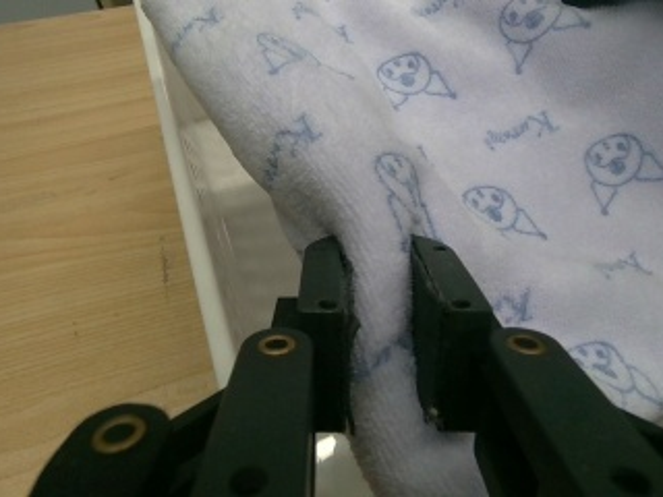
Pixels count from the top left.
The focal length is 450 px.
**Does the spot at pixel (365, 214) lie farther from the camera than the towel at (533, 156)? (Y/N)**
N

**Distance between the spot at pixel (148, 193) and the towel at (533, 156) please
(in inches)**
8.0 inches

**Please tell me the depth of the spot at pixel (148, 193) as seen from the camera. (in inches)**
10.1 inches

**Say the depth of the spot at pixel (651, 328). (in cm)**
13.5 centimetres

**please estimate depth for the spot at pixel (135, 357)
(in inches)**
7.9 inches

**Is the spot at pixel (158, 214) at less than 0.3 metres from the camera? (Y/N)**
Y

